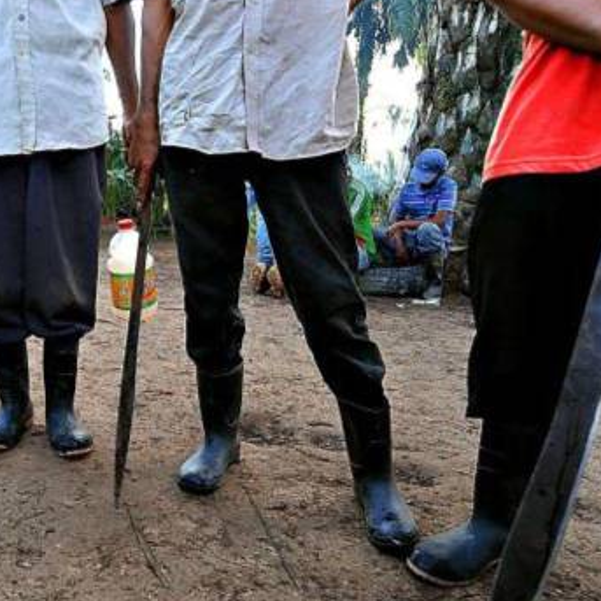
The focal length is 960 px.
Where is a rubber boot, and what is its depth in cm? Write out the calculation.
Location: (487, 509)
Opposite edges: (440, 584), (528, 426)
Size in pixels = sqrt((528 - 440)**2 + (584 - 426)**2) = 181 px
Actual size ~ 31.6 cm
Depth = focal length * actual size / size in pixels = 960 * 31.6 / 181 = 167.6 cm
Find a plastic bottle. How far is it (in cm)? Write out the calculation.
Location: (125, 272)
Opposite edges: (121, 219), (142, 319)
Size in pixels = sqrt((142 - 121)**2 + (319 - 219)**2) = 102 px
Actual size ~ 25.3 cm
Depth = focal length * actual size / size in pixels = 960 * 25.3 / 102 = 238.1 cm
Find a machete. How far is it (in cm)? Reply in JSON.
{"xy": [568, 431], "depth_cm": 126.1}
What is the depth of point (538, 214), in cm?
141.7
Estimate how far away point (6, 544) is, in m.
1.777
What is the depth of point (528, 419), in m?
1.570
